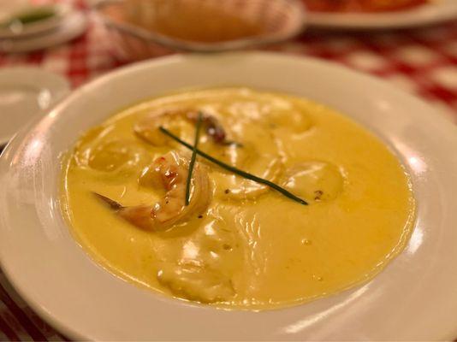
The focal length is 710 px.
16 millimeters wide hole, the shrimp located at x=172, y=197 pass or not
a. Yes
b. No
b
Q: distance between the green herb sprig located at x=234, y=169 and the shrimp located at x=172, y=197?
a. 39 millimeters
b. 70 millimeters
a
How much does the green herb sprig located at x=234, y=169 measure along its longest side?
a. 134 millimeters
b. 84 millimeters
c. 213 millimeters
b
